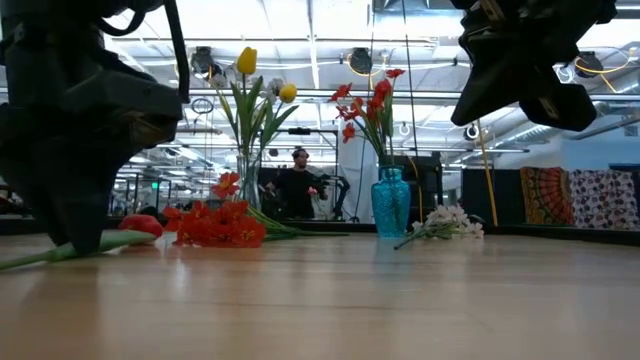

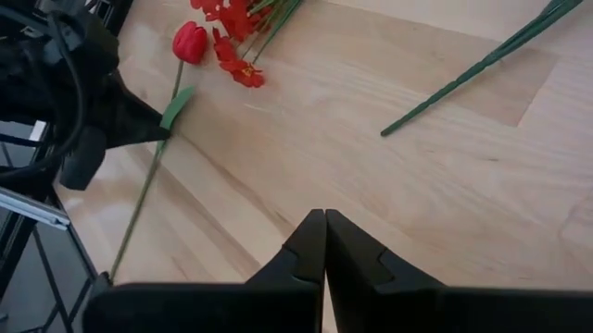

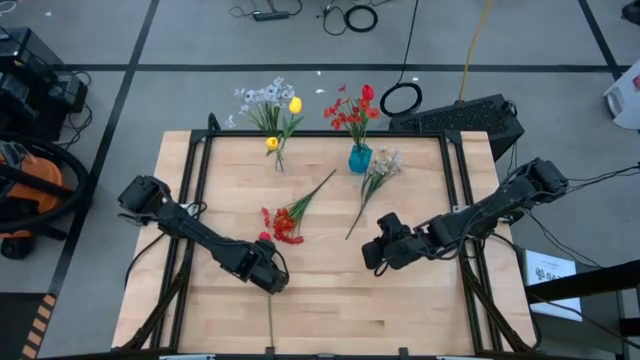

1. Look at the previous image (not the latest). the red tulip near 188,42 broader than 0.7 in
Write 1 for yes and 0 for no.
1
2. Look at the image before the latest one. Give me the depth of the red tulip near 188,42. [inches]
It's about 13 in away.
